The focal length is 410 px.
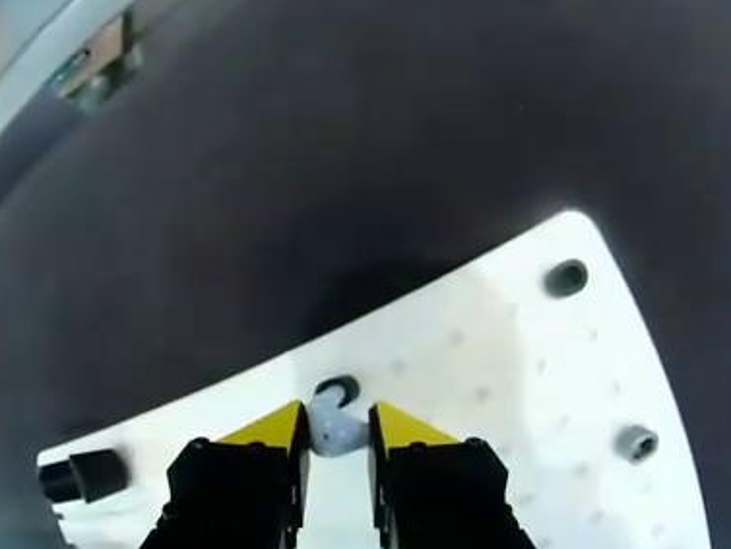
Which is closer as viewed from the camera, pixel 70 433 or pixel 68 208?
pixel 70 433

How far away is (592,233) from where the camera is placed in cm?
12.0

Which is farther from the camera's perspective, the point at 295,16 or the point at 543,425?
the point at 295,16

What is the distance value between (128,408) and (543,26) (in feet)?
0.833

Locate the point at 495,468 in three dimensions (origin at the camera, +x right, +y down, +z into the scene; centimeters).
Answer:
(2.9, 4.3, 8.0)

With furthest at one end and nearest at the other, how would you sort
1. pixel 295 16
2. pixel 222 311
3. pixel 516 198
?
pixel 295 16
pixel 222 311
pixel 516 198

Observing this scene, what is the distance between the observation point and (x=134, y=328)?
0.167m

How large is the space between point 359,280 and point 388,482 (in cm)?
7.7

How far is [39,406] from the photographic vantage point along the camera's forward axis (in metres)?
0.179

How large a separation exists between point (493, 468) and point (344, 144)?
12.6 centimetres

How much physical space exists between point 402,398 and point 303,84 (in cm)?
13.5

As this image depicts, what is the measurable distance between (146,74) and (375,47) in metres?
0.142

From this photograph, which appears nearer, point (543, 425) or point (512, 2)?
point (543, 425)

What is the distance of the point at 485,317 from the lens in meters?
0.124

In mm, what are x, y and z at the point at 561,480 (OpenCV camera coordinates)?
(63, 67, 109)

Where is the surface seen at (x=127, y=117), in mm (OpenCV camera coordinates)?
(-138, -90, 196)

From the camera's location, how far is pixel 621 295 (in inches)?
4.49

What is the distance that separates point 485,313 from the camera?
125 mm

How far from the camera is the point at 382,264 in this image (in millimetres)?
143

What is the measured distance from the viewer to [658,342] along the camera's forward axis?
4.46 inches

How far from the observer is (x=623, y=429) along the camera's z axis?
0.107m

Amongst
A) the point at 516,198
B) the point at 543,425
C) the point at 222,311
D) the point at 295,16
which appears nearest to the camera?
the point at 543,425

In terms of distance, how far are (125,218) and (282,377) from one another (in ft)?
0.391
